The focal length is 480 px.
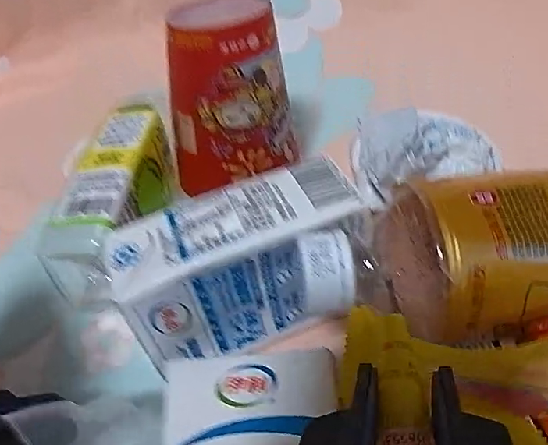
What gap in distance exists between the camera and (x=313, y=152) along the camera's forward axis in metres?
0.323

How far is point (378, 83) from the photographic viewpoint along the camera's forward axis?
0.380 meters

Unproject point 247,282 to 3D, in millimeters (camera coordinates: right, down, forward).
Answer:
(-11, 23, 189)

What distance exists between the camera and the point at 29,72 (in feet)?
1.497

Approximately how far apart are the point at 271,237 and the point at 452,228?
0.066 metres

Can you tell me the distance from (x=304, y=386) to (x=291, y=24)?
0.361 meters

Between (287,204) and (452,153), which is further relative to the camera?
(452,153)

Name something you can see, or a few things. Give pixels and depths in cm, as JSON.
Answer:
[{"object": "yellow snack wrapper", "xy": [479, 365], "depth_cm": 12.3}, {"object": "foil cup", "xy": [425, 143], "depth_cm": 21.2}]

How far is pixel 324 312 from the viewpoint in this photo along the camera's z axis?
0.163 m

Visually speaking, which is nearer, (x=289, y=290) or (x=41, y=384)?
(x=289, y=290)

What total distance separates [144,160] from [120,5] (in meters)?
0.260

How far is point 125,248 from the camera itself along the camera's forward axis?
186 millimetres

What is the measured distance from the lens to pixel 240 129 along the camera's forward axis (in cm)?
24.7

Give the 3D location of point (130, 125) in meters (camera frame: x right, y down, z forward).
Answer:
(-0.087, -0.057, 0.274)

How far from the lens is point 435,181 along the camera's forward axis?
0.168 metres

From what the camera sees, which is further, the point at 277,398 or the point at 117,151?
the point at 117,151

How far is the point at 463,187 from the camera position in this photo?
162mm

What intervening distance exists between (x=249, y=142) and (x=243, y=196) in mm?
66
